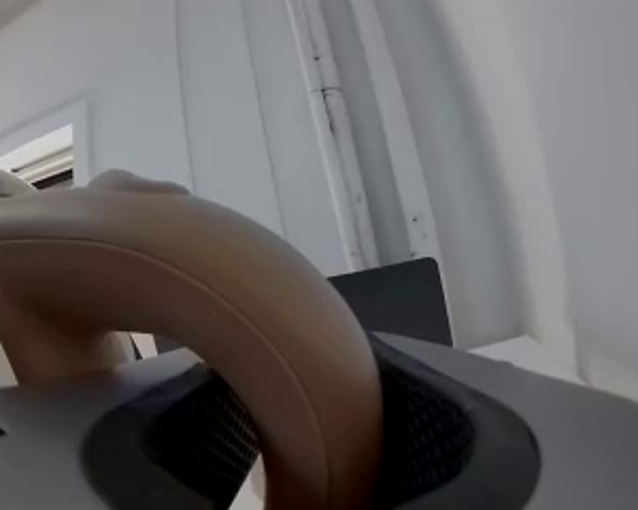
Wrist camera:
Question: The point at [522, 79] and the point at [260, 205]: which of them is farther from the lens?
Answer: The point at [260, 205]

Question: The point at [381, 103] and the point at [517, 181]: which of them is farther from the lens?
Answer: The point at [381, 103]

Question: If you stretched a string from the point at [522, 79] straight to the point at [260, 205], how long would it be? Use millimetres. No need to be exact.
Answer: 880 mm

